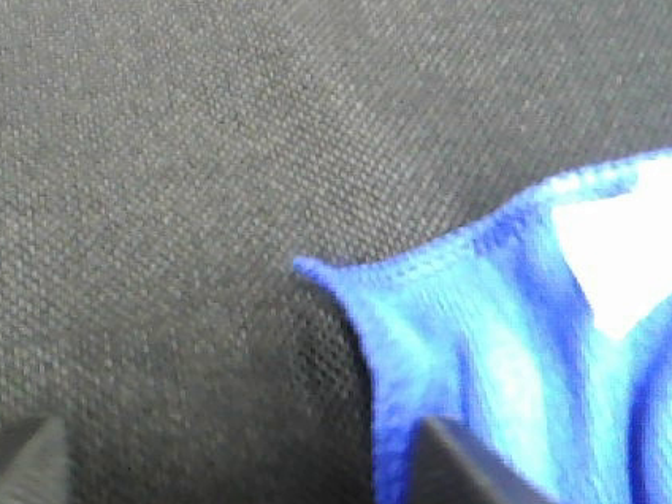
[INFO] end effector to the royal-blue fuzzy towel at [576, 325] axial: 0.7 inches
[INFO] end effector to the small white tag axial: 1.1 inches
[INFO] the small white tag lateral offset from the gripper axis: 2.7 inches right
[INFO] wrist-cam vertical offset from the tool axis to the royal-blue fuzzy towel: 0.7 inches up
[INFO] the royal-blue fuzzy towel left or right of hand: right
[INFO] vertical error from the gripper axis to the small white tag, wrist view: 1.1 inches up
